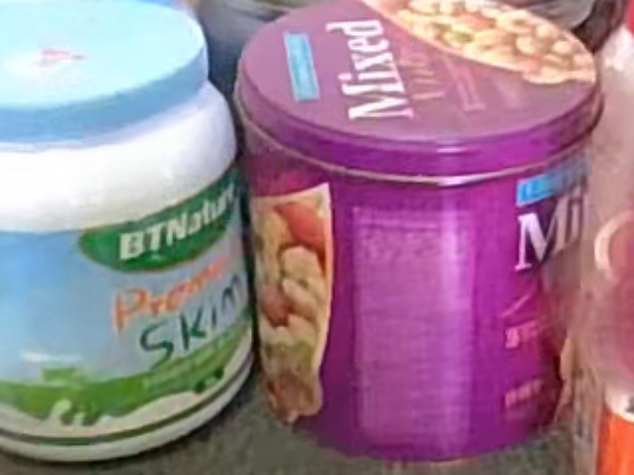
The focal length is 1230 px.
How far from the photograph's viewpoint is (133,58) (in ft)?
1.68

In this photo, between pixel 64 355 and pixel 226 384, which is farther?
pixel 226 384

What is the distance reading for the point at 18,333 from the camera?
498 mm

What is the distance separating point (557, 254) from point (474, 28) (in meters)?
0.11

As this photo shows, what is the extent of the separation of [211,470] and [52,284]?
4.50 inches

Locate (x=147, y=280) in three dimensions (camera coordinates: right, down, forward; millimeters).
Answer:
(-68, 17, 500)

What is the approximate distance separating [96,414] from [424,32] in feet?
0.71

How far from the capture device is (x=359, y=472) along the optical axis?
530 millimetres

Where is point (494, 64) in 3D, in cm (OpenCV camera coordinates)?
(7.4, -7.3, 51.2)

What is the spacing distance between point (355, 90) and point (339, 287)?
0.262 feet

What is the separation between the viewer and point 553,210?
491 mm

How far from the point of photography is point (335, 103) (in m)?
0.48

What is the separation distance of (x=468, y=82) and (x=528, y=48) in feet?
0.15

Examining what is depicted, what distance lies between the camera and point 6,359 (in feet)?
1.67

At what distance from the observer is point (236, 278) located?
0.54 meters

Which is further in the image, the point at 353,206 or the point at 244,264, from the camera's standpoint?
the point at 244,264

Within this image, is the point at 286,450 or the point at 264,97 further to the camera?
the point at 286,450

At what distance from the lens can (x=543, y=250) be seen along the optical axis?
0.49 m

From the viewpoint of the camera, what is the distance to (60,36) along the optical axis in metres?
0.52

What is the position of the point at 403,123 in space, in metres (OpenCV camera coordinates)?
(0.033, -0.044, 0.475)

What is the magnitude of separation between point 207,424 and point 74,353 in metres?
0.08
